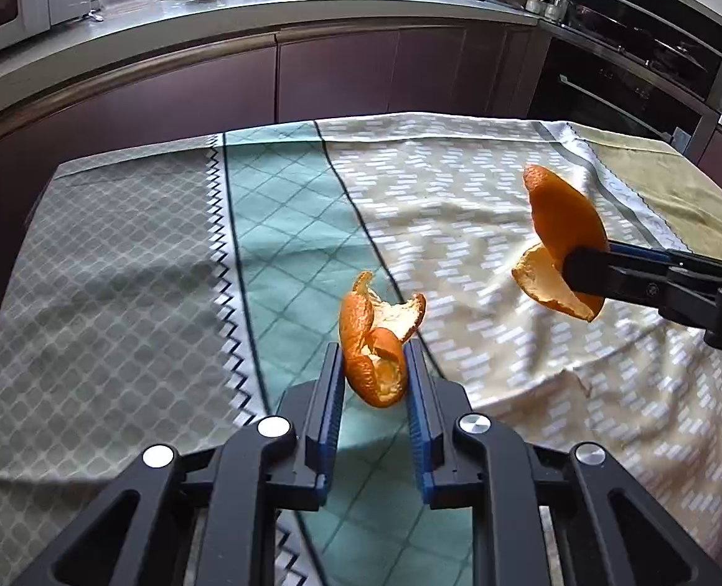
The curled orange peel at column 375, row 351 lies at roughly 12.1 cm from the camera.
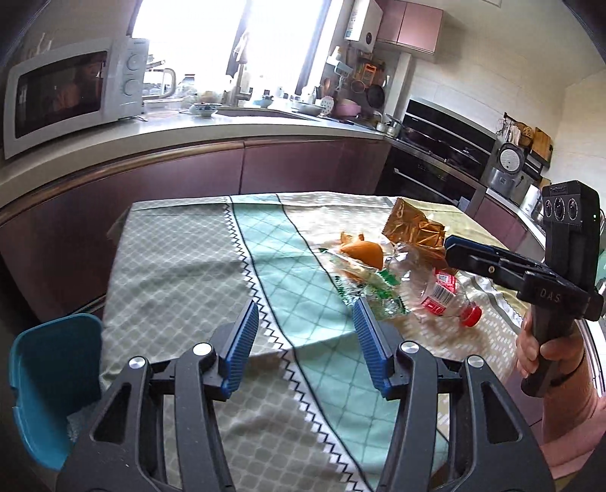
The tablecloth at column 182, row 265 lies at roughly 22.7 cm from the camera.
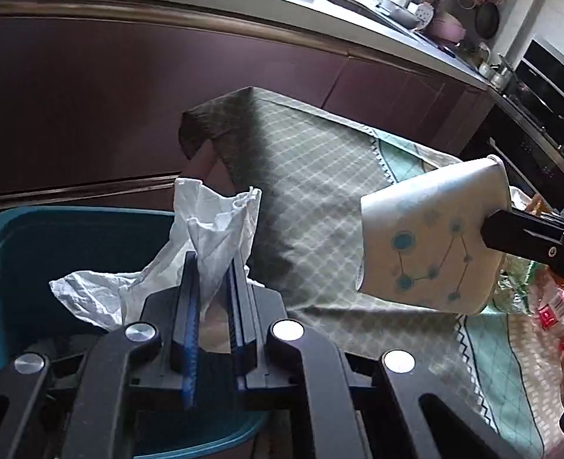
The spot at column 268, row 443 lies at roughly 20.1 cm from the camera.
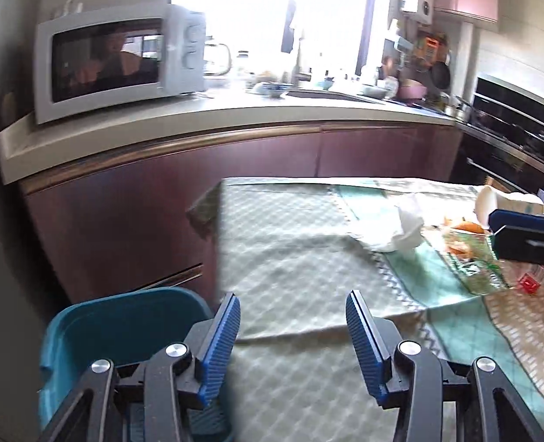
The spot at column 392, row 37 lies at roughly 142.6 cm from the camera.
